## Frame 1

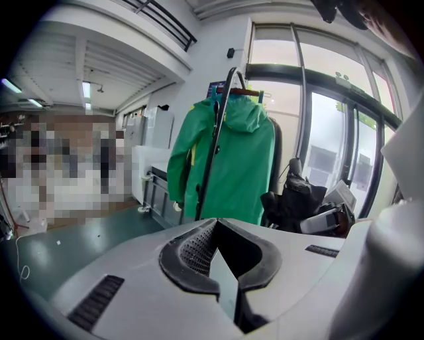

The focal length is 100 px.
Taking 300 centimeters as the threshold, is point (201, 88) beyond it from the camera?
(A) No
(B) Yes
A
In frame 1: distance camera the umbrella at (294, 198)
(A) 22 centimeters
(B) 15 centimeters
B
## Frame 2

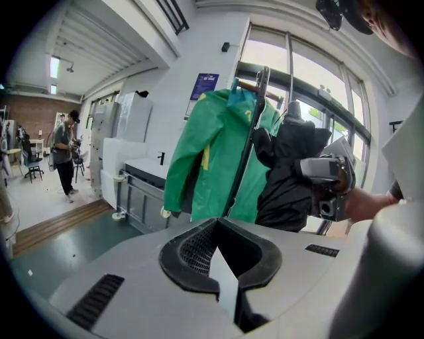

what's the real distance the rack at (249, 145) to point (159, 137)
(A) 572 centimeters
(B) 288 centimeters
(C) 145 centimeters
C
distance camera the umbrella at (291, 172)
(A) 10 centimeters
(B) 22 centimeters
A
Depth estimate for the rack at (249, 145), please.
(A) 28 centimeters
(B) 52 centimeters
A
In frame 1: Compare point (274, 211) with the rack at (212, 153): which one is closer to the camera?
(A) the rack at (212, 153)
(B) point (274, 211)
B
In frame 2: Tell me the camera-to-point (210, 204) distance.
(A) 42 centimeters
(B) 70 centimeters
A
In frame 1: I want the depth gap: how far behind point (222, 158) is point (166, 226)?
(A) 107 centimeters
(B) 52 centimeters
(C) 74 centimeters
C
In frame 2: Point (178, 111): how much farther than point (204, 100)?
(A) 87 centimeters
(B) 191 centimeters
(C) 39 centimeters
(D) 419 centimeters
A
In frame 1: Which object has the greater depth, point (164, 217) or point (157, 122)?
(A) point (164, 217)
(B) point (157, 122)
B
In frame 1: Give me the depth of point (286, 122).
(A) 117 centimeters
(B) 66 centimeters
A
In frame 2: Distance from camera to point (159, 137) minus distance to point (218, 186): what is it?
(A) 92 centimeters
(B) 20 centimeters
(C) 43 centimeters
A
